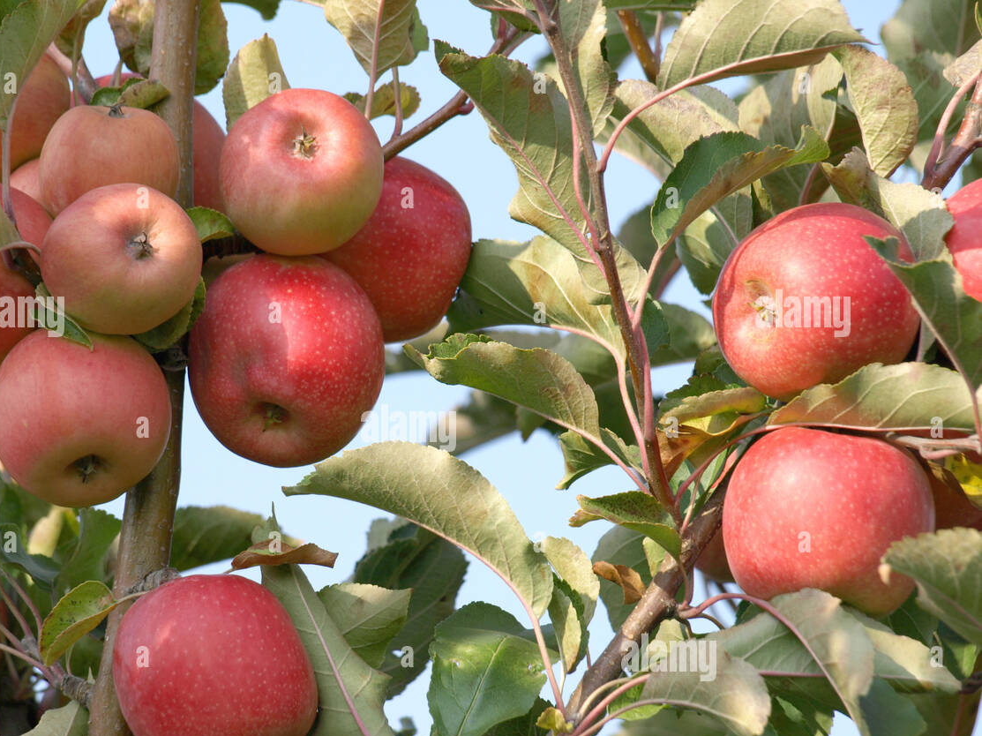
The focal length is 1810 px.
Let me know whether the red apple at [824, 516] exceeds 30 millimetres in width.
yes
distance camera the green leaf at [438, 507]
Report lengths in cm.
approx. 68.8 centimetres
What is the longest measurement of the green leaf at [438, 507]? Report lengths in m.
approx. 0.092 metres
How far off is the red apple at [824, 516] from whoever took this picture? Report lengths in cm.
approx. 63.9 centimetres
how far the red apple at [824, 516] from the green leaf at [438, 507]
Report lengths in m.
approx. 0.143 metres
